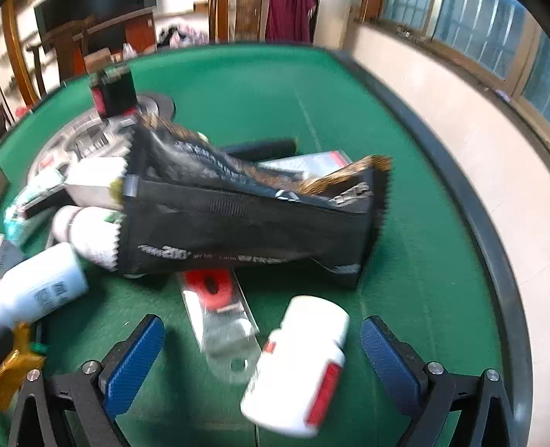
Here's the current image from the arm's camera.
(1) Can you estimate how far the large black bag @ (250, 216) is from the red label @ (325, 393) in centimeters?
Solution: Approx. 7.9 centimetres
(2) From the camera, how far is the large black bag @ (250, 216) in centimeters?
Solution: Approx. 9.7 centimetres
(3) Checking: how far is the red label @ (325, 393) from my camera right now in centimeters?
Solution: Approx. 7.4 centimetres
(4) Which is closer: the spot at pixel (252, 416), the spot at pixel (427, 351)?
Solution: The spot at pixel (252, 416)
